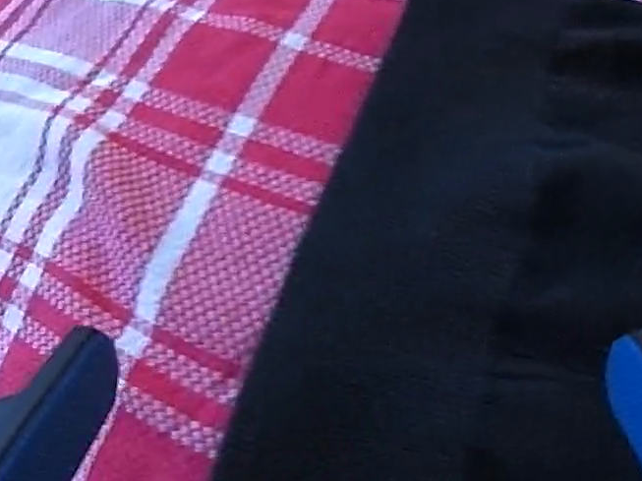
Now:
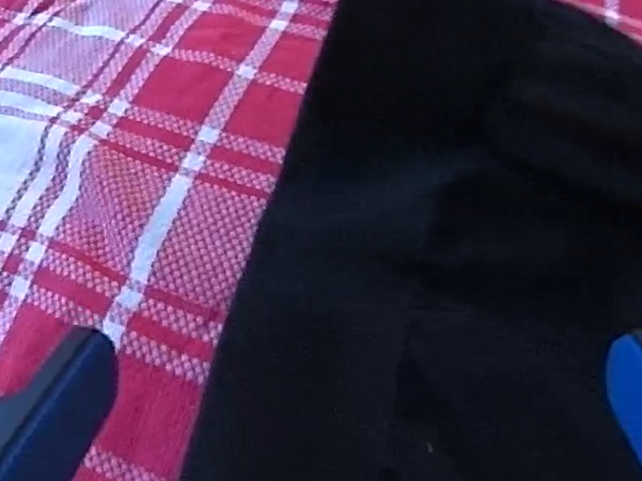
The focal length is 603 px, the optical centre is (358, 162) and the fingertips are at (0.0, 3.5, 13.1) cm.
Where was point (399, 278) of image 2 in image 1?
[460, 312]
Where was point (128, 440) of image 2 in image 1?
out of view
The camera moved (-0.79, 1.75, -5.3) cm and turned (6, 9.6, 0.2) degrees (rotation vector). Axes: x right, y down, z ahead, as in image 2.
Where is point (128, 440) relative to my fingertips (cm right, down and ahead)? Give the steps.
Same point in image 1: out of view, so can't triangulate
Depth: about 15.3 cm
Right of the camera: about -6.7 cm
Down from the camera: about 8.1 cm
Offset = (right, down, depth) - fingertips = (-6.7, 8.1, 15.3) - (0.0, 3.5, 13.1) = (-6.7, 4.6, 2.2) cm
If I closed now, would that point be between the fingertips? no
